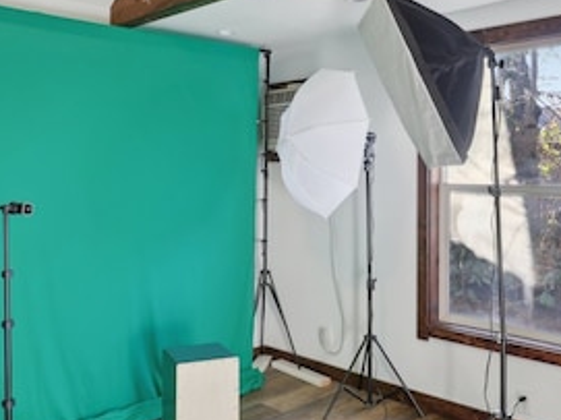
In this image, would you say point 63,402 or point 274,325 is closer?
point 63,402

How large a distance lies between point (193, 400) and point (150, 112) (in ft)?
5.53

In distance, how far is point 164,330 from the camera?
3678 mm

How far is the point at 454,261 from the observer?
11.9 feet

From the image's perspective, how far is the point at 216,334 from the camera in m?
3.97

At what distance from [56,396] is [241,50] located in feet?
8.11

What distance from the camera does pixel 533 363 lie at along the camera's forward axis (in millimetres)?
3257

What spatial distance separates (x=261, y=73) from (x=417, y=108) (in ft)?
7.64

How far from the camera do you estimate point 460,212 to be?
11.8 ft

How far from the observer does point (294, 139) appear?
10.9ft

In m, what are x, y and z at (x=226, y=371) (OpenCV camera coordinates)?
(-0.27, 0.78, 2.93)

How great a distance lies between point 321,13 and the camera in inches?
130

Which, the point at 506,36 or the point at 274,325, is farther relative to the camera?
the point at 274,325

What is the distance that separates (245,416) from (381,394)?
0.92 metres

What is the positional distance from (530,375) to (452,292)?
2.01ft

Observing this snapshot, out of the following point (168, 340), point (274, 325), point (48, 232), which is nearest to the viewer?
point (48, 232)

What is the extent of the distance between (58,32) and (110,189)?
914 mm

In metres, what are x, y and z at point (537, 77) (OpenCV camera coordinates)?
(1.38, -0.73, 3.27)

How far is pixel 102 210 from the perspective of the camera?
333cm

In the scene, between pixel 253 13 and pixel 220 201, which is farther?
pixel 220 201

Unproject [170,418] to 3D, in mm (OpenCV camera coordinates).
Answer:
(-541, 1003, 2886)

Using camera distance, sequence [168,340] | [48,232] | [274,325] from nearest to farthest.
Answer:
[48,232]
[168,340]
[274,325]

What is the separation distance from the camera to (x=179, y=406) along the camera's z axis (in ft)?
9.29
